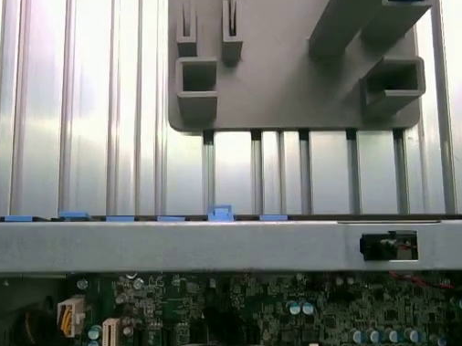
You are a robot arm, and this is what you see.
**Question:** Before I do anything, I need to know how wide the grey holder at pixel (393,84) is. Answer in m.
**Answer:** 0.047 m

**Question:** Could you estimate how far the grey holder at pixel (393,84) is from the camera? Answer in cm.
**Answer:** 27.8 cm

